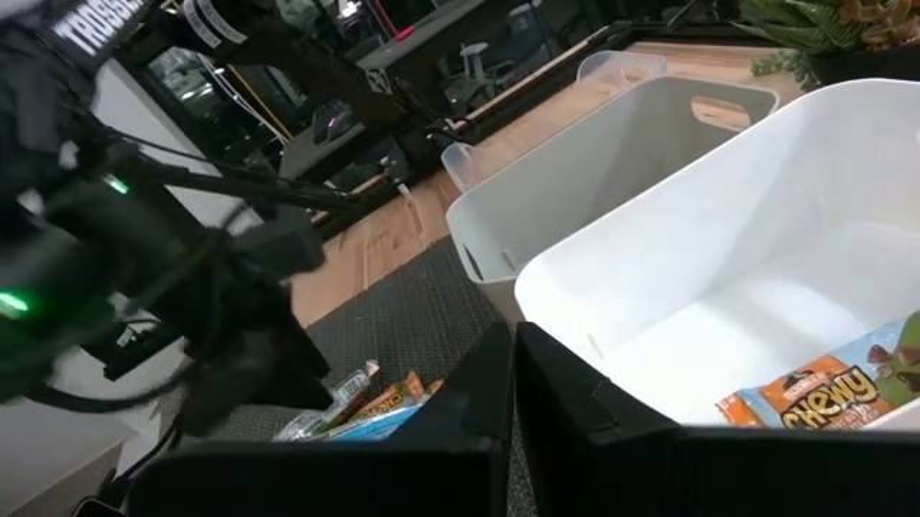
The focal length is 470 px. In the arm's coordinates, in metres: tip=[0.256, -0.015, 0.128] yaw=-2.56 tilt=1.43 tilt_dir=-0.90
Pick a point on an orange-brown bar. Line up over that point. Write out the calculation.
Orange-brown bar: pixel (805, 398)
Spot straight below the gripper: below the picture
Error right in the picture ≈ 0.073 m
Error up in the picture ≈ 0.055 m
Picture right, in the arm's axes = (cos(yaw), sin(yaw)) = (cos(-2.56), sin(-2.56)) = (-0.836, -0.549)
Picture up, in the arm's axes = (-sin(yaw), cos(yaw)) = (0.549, -0.836)
Move = error right * picture right + error up * picture up = 0.073 * (-0.836, -0.549) + 0.055 * (0.549, -0.836) = (-0.031, -0.086) m
Target = tip + move = (0.256, -0.015) + (-0.031, -0.086) = (0.225, -0.101) m
Length of the move = sqrt((-0.031)^2 + (-0.086)^2) = 0.091 m
Lined up already (within 0.02 m)? 0.091 >= 0.02, so no
